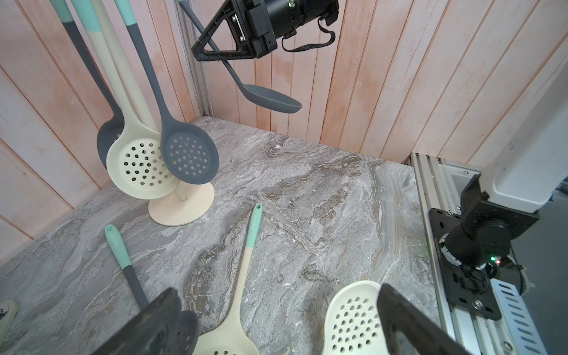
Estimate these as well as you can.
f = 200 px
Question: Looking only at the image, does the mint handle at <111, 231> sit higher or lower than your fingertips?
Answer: In the image, the mint handle at <111, 231> appears higher than the fingertips.

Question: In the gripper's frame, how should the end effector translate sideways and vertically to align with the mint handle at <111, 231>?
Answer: Move the gripper 314mm to the left and 158mm down.

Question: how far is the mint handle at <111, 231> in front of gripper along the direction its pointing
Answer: About 231mm.

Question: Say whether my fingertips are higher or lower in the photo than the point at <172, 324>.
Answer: In the photo, the fingertips appear higher than the point at <172, 324>.

